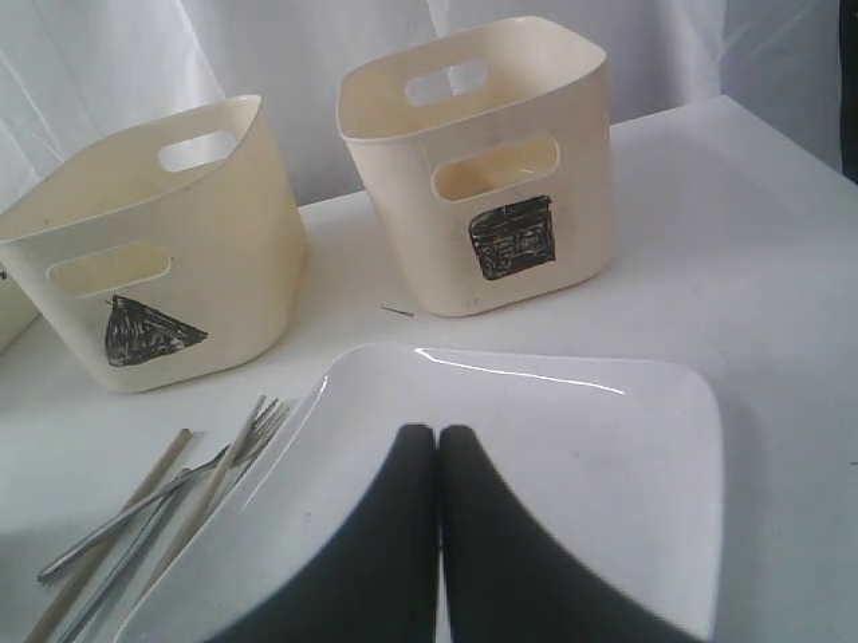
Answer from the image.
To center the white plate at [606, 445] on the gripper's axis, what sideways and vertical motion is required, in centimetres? Right 8.1 cm and down 9.5 cm
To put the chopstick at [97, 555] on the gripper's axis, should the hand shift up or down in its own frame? Down
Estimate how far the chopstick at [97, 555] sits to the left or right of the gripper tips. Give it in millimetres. Left 164 mm
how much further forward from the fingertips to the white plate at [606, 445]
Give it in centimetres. 15.5 cm
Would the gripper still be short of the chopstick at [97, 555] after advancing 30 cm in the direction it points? No
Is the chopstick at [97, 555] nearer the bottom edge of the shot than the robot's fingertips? Yes
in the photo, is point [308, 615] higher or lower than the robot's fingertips Lower
